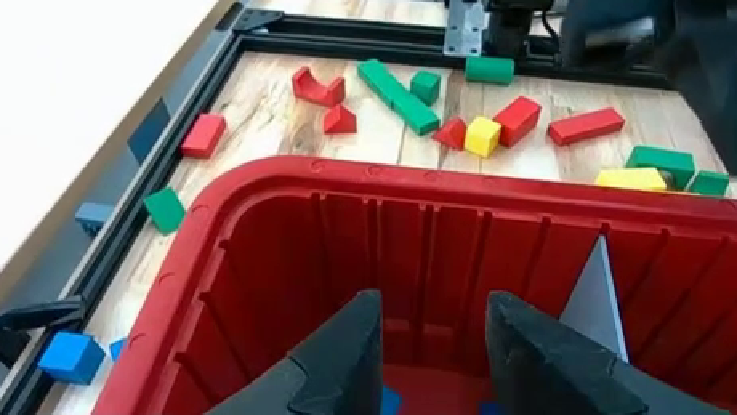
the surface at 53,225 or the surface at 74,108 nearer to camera surface at 53,225
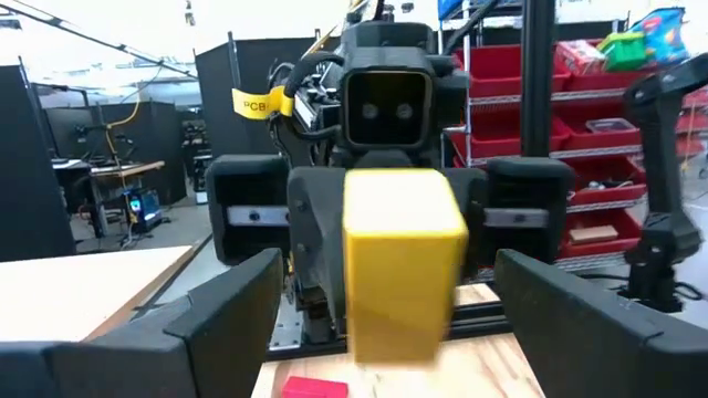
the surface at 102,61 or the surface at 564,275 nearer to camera surface at 564,275
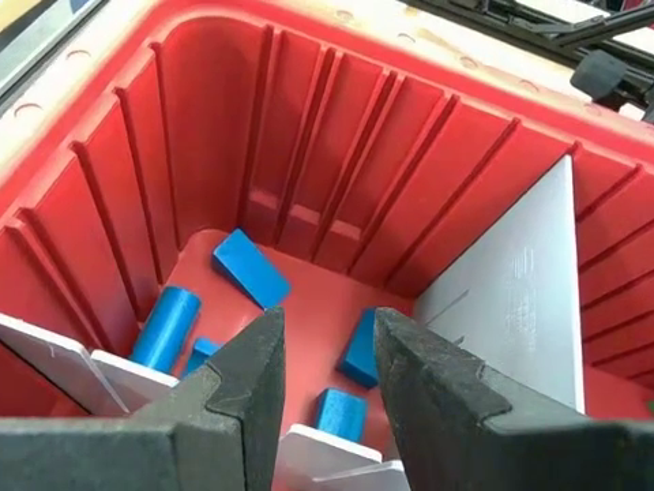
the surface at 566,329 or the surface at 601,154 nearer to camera surface at 566,329
